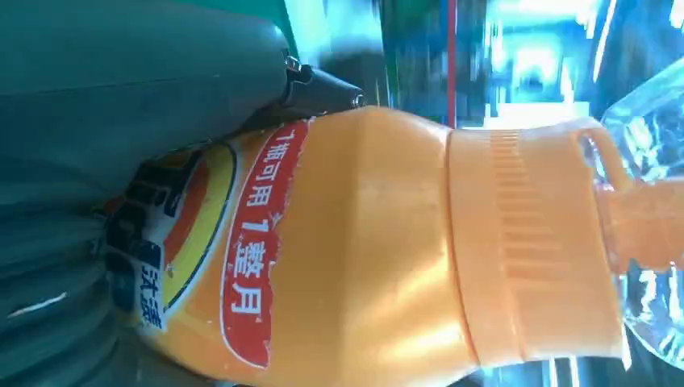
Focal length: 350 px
Q: distance from camera to the point at (285,25)? Report lengths in cm. Number only.
A: 58.7
